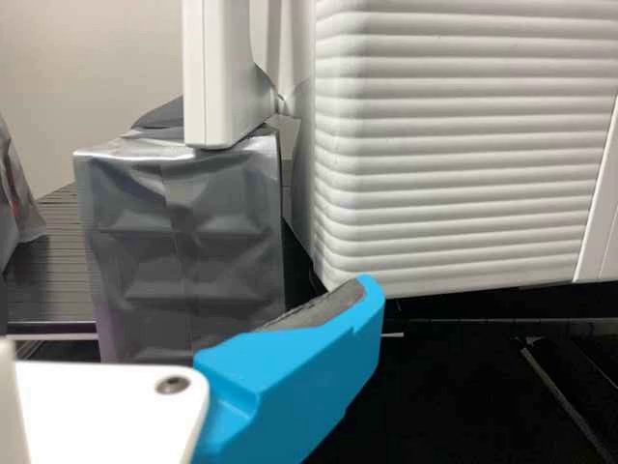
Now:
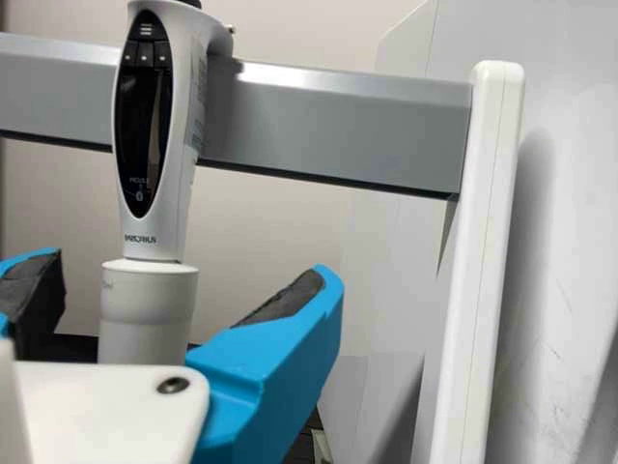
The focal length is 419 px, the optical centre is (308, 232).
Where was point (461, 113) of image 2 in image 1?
out of view
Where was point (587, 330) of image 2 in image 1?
out of view
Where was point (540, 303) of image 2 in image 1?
out of view
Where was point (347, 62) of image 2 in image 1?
out of view
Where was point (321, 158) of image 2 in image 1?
out of view
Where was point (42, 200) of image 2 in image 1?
out of view
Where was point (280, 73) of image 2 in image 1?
out of view
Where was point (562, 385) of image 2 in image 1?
out of view
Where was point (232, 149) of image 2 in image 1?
out of view
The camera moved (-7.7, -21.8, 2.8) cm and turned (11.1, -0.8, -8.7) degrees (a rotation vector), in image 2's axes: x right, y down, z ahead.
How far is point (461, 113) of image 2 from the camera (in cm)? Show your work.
Match in image 1: out of view, so can't triangulate
Estimated depth ~ 18.4 cm
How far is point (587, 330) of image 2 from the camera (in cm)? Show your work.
Match in image 1: out of view, so can't triangulate
Estimated depth ~ 16.5 cm
